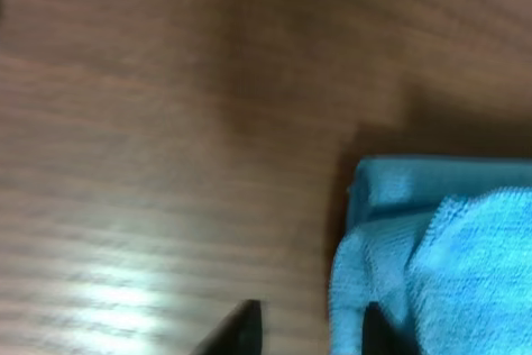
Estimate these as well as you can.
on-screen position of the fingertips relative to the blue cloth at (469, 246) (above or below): Below
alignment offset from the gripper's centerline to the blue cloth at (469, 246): Right: 3 in, then down: 1 in
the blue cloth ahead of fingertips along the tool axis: 3 in
